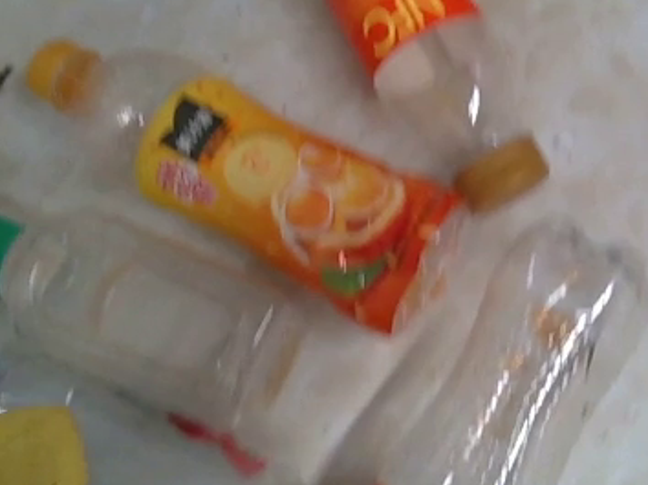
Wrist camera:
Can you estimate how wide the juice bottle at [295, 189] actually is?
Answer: 5.1 cm.
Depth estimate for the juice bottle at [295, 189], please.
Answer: 27.2 cm.
